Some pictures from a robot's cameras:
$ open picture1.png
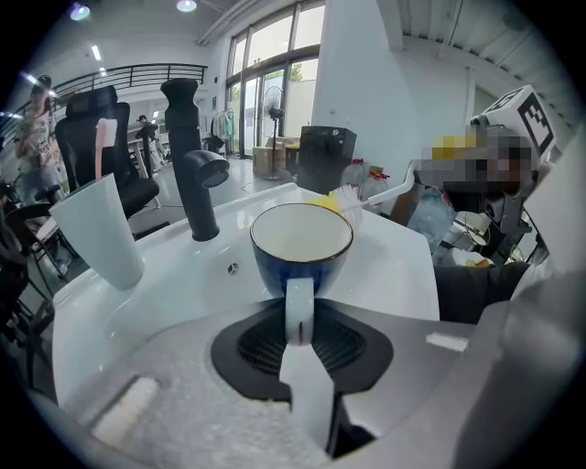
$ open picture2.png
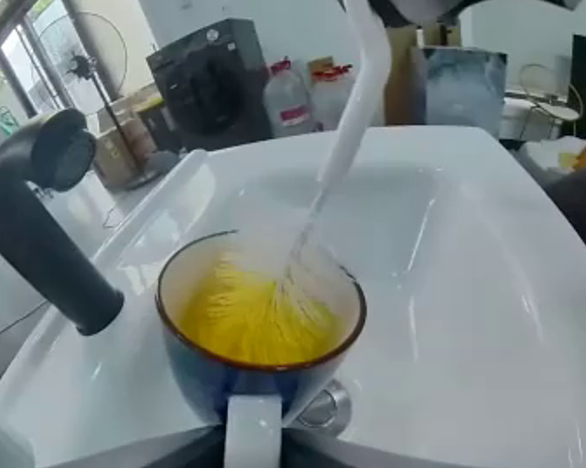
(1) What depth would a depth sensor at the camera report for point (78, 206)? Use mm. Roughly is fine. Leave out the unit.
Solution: 2124
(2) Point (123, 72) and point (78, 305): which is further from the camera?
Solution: point (123, 72)
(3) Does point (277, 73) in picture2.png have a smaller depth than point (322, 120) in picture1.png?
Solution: yes
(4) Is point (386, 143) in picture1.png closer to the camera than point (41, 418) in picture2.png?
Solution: no
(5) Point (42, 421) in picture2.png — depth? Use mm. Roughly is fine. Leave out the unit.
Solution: 85
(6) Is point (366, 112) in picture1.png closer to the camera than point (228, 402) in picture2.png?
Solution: no
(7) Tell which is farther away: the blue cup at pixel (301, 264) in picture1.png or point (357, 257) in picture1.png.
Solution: point (357, 257) in picture1.png
